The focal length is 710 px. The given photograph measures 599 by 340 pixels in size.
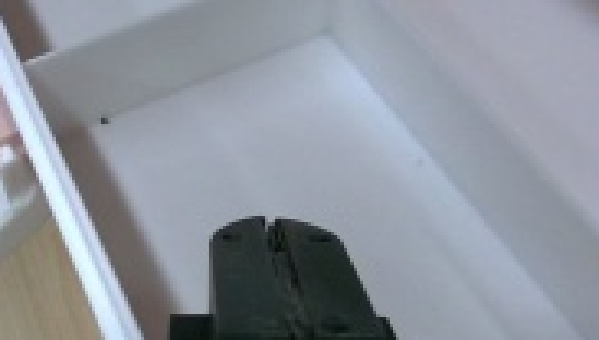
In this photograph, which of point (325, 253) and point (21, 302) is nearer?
point (325, 253)

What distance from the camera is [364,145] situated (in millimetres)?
161

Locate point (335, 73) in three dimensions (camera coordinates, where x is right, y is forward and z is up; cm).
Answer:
(0.8, 17.3, 2.2)

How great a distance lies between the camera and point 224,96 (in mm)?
168

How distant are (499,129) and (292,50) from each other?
56 millimetres

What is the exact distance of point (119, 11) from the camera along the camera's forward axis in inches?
7.27

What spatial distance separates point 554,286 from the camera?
139 millimetres

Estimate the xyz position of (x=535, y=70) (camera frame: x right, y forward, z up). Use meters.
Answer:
(0.053, 0.173, 0.022)

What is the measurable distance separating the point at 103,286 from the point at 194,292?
2.1 cm

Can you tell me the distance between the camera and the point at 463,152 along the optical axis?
151 mm

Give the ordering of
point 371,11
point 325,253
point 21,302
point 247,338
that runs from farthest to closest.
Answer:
1. point 21,302
2. point 371,11
3. point 325,253
4. point 247,338

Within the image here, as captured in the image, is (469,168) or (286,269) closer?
(286,269)

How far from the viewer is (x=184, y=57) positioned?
0.164 meters

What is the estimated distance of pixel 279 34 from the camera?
0.173 metres

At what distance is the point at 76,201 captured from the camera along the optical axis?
12.3cm

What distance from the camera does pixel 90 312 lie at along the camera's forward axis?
248 millimetres

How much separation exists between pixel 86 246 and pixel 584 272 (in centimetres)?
8.8

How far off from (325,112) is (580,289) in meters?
0.065

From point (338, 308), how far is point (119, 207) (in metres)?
0.082

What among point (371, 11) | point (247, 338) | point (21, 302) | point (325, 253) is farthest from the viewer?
point (21, 302)

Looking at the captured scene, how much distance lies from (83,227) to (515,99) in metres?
0.100

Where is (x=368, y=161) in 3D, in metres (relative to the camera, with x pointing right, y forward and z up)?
(0.014, 0.158, 0.001)

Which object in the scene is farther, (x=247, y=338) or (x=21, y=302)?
(x=21, y=302)
